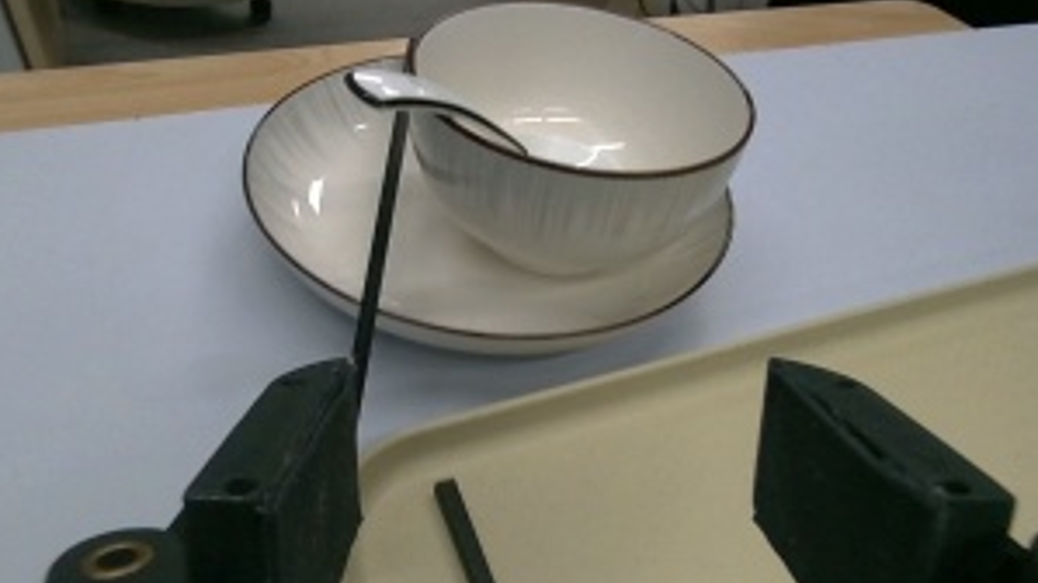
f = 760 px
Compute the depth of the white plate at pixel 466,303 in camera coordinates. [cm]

About 26.5 centimetres.

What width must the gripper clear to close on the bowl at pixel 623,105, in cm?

About 10.8 centimetres.

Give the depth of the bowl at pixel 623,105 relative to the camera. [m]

About 0.288 metres.

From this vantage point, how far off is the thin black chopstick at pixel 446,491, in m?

About 0.214 metres.

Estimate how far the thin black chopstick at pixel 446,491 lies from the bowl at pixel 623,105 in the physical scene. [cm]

About 16.7 centimetres.

